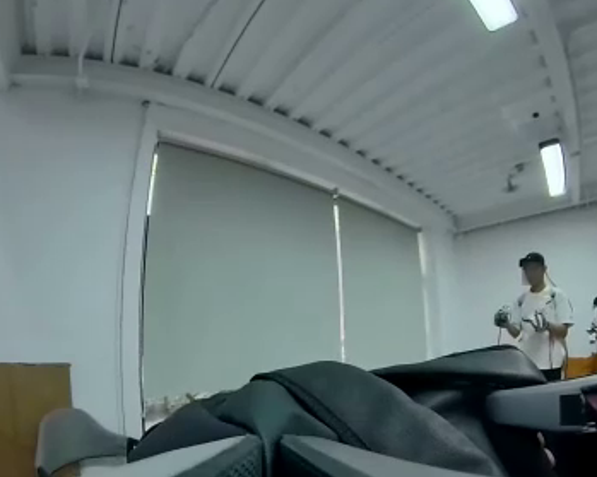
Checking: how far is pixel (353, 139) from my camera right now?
About 8.3 ft

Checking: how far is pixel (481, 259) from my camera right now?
About 11.6 ft

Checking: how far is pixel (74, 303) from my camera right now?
About 3.2 ft

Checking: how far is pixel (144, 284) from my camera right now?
About 4.6 ft

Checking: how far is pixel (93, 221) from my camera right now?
About 3.9 ft

